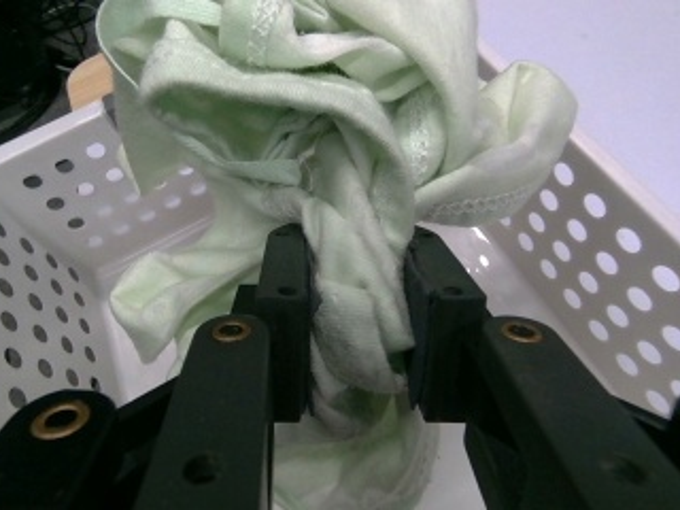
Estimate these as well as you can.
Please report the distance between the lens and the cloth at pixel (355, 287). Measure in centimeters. 9.3 cm.
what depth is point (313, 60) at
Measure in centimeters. 8.9 cm.
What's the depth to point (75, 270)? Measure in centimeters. 22.5 cm.
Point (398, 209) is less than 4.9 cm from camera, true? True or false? False.
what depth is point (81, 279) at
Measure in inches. 8.9 in.
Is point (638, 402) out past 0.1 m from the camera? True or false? True.
